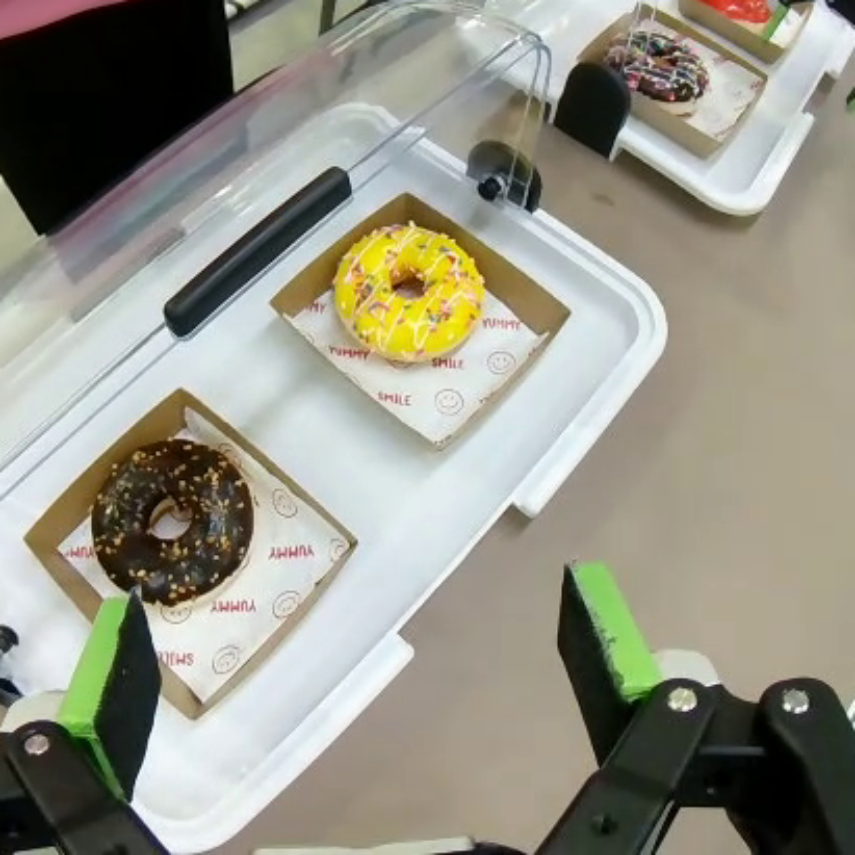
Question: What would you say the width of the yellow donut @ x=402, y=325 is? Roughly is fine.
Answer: A gripper closing on the yellow donut @ x=402, y=325 needs an opening of about 0.09 m.

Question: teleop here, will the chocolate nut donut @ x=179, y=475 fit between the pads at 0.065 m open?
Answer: no

